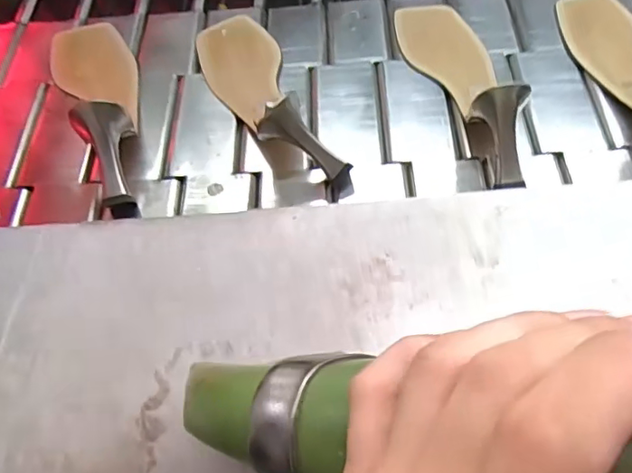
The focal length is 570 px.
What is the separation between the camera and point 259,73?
0.542 m

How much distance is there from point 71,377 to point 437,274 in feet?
0.749

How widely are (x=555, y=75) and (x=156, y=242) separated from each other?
388 millimetres

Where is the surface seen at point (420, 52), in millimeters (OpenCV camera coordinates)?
(103, -180, 548)

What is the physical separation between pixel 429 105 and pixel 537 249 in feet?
0.649

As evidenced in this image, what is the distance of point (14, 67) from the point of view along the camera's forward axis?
1.955 ft

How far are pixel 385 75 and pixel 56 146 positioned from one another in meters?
0.311

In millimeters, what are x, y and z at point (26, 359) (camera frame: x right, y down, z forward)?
(-172, 73, 347)

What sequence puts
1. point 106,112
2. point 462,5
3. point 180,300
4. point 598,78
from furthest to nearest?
1. point 462,5
2. point 598,78
3. point 106,112
4. point 180,300

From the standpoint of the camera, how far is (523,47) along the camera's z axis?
544mm

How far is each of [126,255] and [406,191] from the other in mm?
221

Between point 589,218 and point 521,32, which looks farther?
point 521,32

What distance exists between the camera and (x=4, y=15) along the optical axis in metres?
0.617

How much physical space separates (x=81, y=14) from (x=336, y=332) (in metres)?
0.471

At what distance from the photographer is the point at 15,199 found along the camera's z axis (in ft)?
1.607

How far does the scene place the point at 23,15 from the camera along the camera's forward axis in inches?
24.41

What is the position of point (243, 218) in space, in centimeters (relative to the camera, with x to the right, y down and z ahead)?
(-5.0, -1.2, 39.6)

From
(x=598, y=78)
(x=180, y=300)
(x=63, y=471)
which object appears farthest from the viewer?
(x=598, y=78)

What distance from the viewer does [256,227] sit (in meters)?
0.390

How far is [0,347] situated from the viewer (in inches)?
13.98

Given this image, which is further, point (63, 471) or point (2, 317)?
point (2, 317)

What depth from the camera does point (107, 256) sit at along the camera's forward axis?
1.244ft
